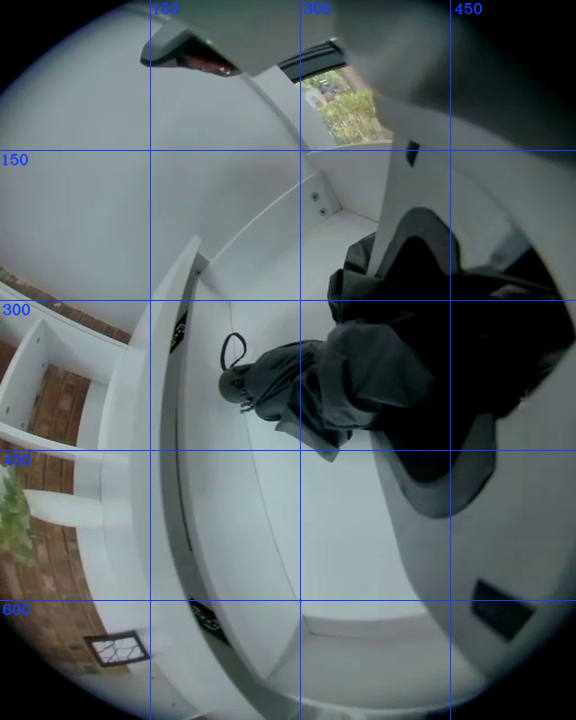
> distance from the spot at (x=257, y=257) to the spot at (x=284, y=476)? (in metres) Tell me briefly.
Close to 0.323 m.
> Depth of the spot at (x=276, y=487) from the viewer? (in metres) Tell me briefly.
Maybe 0.137 m.
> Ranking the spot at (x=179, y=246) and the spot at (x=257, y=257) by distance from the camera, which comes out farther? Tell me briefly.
The spot at (x=179, y=246) lies farther out.
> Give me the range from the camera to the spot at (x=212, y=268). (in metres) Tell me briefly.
Somewhere near 0.265 m.
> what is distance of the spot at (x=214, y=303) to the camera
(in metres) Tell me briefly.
About 0.267 m.
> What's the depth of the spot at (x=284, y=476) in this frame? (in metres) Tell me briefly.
Roughly 0.138 m from the viewpoint.
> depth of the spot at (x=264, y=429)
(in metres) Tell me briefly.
It's roughly 0.168 m from the lens.
